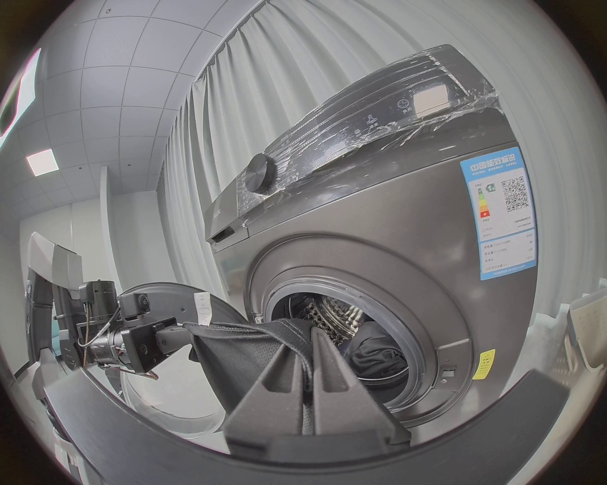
Q1. i need the depth for point (x=437, y=139)
[centimetres] Roughly is fine.
A1. 11 centimeters.

Q2. What's the straight distance from point (x=228, y=213) over to point (x=386, y=304) in centimetres? Roughly is fine.
A2. 34 centimeters.

Q3. How far is point (x=437, y=139) located from point (x=389, y=188) in centimetres? Roughly is fine.
A3. 7 centimeters.

Q4. Check whether the distance from the camera to point (x=285, y=105) exceeds 190 centimeters. True or false?
A4. False.

Q5. Guess how far point (x=386, y=304) is from the lens. [centimetres] Roughly is fine.
A5. 19 centimeters.

Q6. the depth at point (x=228, y=213) in centimetres? Roughly is fine.
A6. 34 centimeters.

Q7. am i right that point (x=379, y=312) is further from camera than point (x=389, y=188)
True or false?
A7. True.

